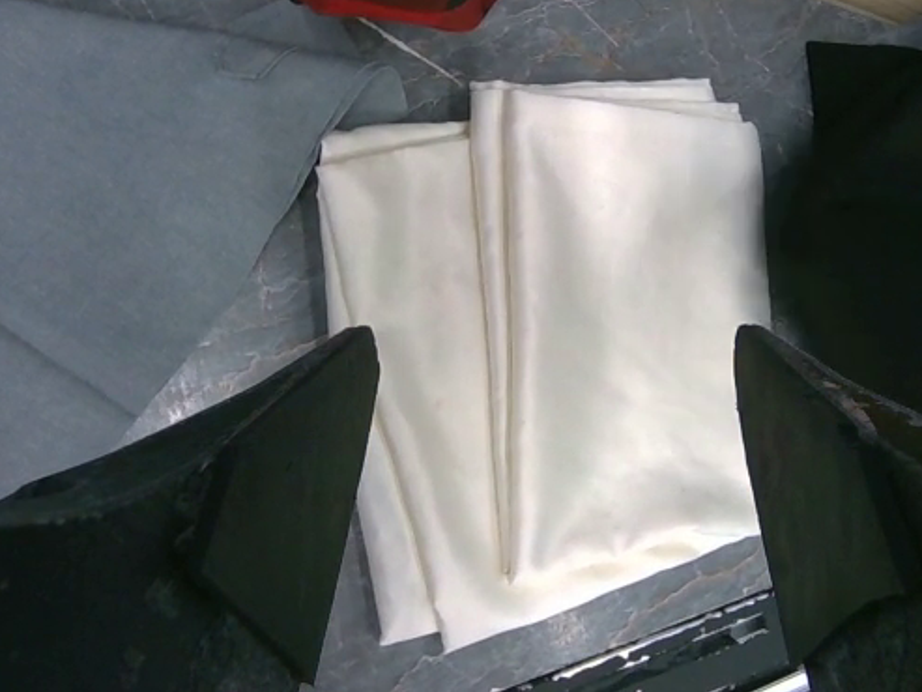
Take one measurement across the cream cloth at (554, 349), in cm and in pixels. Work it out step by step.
Actual span ~ 24.3 cm
Edge pixels: (531, 92), (577, 604)
Apparent span = sqrt((577 - 531)**2 + (604 - 92)**2) = 514 px
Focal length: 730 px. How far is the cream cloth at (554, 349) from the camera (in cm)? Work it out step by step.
Depth = focal length * actual span / apparent span = 730 * 24.3 / 514 = 34.5 cm
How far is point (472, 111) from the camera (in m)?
0.34
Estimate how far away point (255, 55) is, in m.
0.30
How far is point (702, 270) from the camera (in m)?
0.38
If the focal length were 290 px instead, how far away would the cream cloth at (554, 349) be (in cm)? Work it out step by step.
Depth = focal length * actual span / apparent span = 290 * 24.3 / 514 = 13.7 cm
